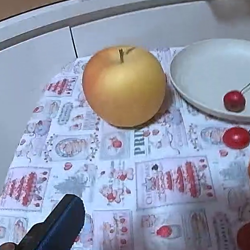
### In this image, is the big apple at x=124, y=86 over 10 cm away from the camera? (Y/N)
Y

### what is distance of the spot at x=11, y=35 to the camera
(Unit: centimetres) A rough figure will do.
36 cm

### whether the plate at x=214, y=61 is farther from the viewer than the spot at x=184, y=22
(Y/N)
N

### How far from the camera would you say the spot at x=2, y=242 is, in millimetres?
194 mm

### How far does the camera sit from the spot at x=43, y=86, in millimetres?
445 mm

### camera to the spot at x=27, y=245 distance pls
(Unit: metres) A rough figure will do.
0.08 m

